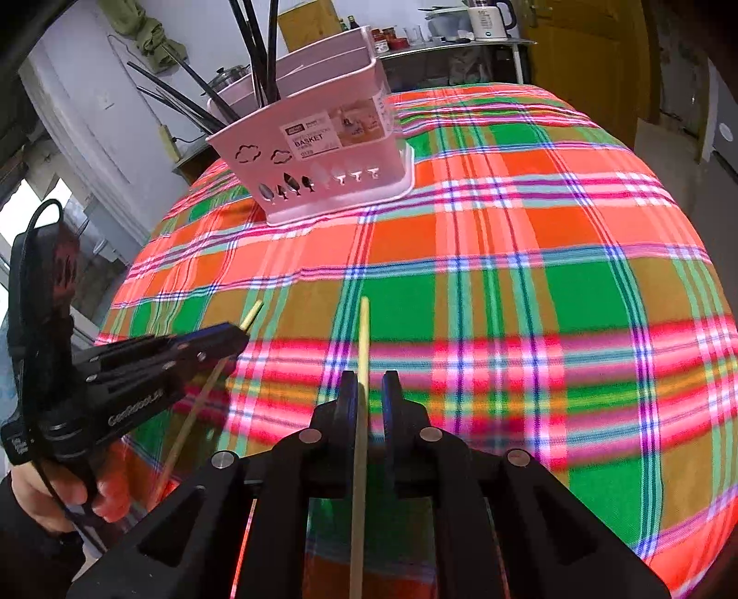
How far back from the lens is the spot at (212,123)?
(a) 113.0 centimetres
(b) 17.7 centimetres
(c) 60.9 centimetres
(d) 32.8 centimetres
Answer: b
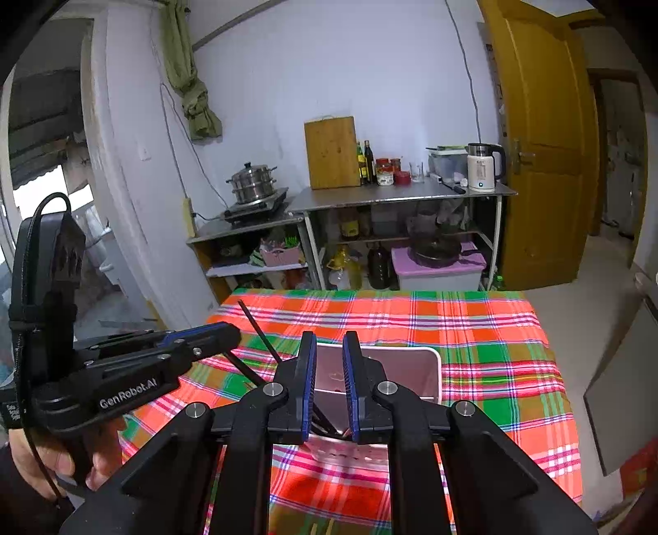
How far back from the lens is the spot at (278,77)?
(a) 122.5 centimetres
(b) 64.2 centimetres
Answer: a
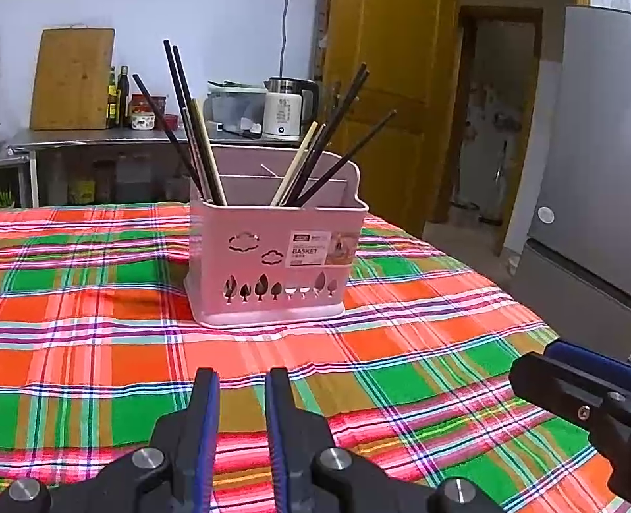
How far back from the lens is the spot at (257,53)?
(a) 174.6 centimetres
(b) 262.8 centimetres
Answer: a
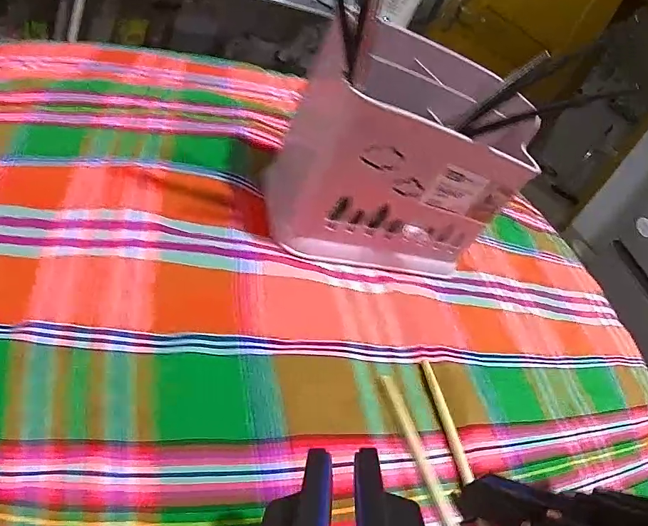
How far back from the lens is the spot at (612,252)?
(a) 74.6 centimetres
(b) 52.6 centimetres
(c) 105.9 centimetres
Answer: c
